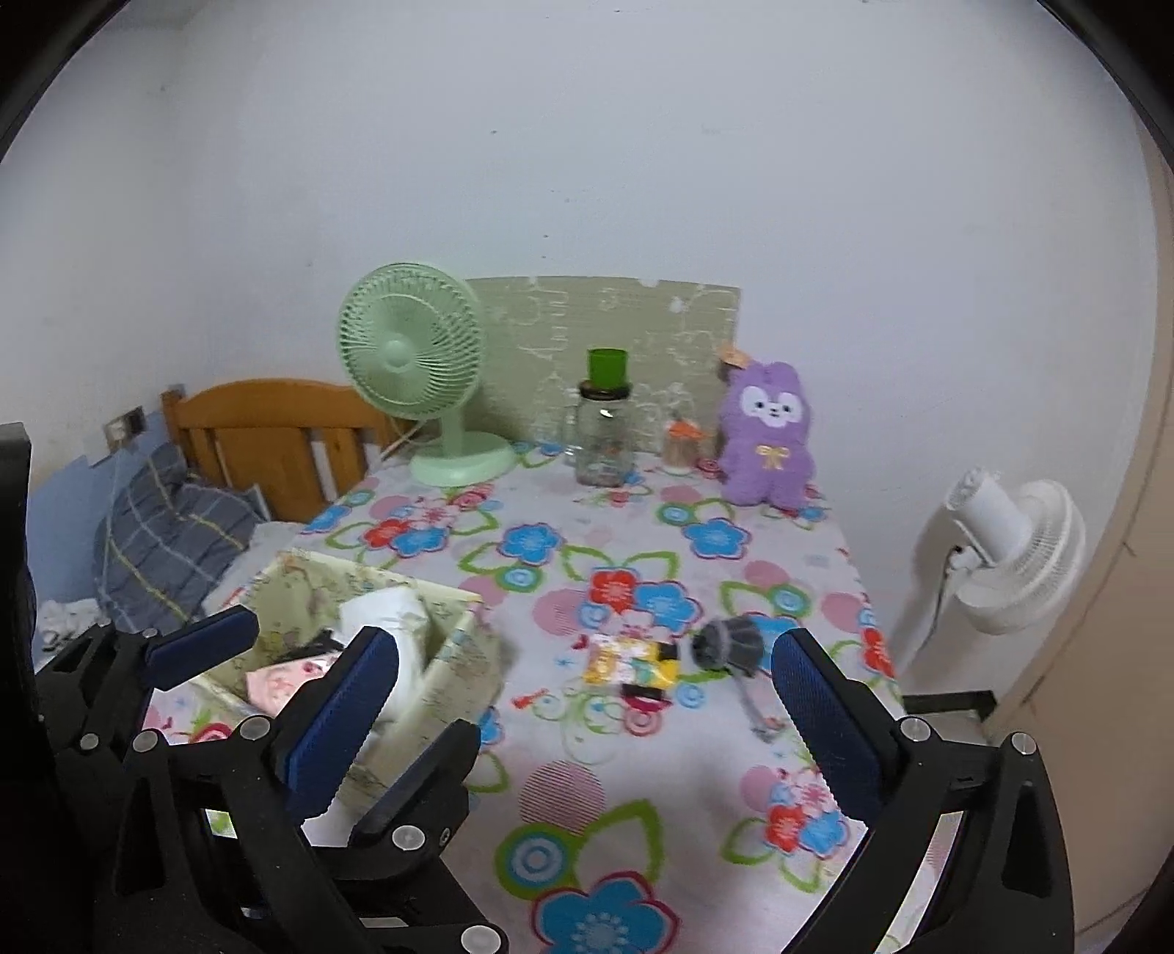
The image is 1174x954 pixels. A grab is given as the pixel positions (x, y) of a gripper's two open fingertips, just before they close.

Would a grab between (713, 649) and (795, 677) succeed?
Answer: No

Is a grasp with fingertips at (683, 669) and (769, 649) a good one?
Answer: Yes

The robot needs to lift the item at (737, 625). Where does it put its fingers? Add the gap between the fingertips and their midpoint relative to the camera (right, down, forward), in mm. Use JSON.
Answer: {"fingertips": [[679, 642], [770, 669]], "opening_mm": 83, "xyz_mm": [121, 131, 358]}

